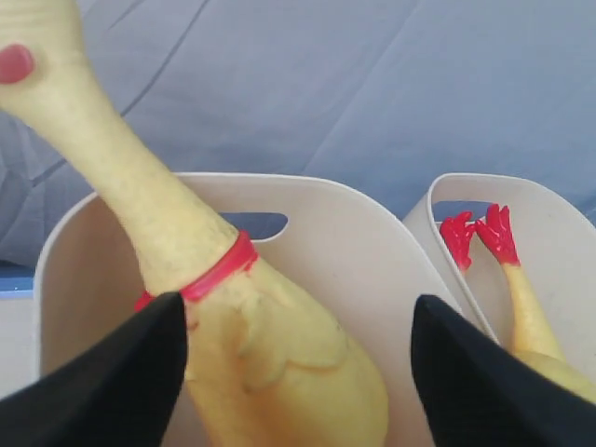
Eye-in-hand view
Tapping the red feet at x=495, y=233 on its right edge sends it which way, toward the centre or away from the centre of the image? toward the centre
Tearing strips off a print of this image starting at its bottom, which of the chicken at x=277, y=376 or the red feet is torn away first? the chicken
Suppose the planner mirrors the frame horizontally. Which side, right or left, holds the red feet? left
If objects in the photo were listed from top to bottom, which of the red feet or the chicken would come earlier? the red feet
